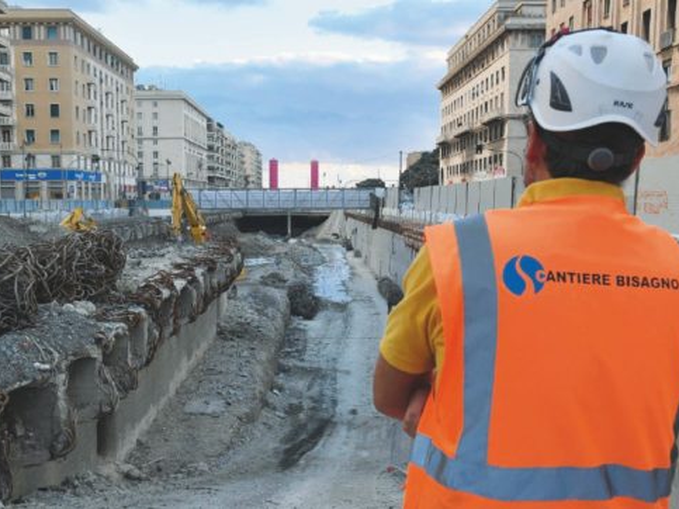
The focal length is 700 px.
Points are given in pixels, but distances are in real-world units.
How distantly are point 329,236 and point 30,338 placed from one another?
66.3m

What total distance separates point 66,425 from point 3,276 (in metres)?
2.19

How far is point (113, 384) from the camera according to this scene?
10.4 metres

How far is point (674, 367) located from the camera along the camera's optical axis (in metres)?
1.67

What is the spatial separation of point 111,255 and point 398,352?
1192cm

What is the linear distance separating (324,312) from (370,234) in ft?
59.8

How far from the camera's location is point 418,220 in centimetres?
3577

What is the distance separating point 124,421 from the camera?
463 inches

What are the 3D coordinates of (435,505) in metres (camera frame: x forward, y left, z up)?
(1.59, -0.21, -0.57)

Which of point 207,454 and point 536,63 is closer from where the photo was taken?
point 536,63

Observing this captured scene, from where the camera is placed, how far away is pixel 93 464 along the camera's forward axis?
1033 cm

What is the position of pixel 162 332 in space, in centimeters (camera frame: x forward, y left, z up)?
(1379, 355, -156)

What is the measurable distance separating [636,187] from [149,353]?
29.5 feet

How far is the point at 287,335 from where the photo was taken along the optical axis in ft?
83.4

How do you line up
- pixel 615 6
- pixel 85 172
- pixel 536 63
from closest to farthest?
pixel 536 63, pixel 615 6, pixel 85 172

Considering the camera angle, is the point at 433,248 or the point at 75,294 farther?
the point at 75,294

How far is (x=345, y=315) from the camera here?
29.4 meters

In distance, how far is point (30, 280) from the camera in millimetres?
9311

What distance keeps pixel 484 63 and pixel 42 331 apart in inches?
3069

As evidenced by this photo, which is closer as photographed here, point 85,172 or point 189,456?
point 189,456

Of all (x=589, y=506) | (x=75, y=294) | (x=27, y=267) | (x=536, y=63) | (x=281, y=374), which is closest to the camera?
(x=589, y=506)

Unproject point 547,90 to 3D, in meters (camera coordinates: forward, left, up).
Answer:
(1.81, -0.53, 0.42)

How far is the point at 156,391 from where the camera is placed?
14.2m
